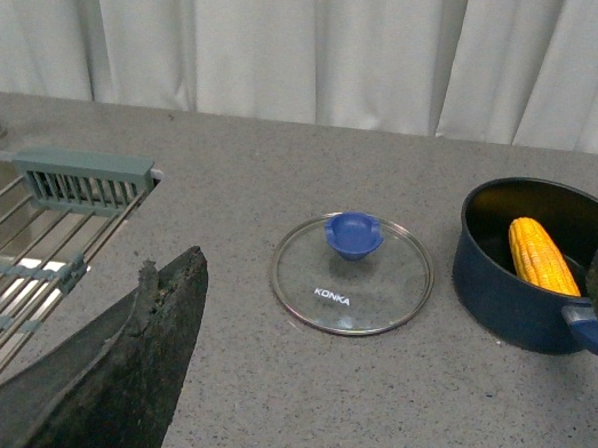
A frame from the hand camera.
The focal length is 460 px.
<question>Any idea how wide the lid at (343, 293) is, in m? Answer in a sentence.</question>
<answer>Edge to edge, the lid at (343, 293) spans 0.117 m.</answer>
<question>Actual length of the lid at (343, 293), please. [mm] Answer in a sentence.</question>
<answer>At its longest, the lid at (343, 293) measures roughly 166 mm.</answer>
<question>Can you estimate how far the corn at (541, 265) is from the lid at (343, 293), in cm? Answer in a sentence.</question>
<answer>Taking depth into account, the lid at (343, 293) and the corn at (541, 265) are 18.9 cm apart.</answer>
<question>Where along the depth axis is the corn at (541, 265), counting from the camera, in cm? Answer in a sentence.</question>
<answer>From the lens, the corn at (541, 265) is about 41.7 cm away.</answer>
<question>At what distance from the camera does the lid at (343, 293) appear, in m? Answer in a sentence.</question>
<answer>The estimated depth of the lid at (343, 293) from the camera is 0.454 m.</answer>
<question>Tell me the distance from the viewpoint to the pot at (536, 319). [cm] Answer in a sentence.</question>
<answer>From the viewpoint of this photo, the pot at (536, 319) is 38.1 cm away.</answer>
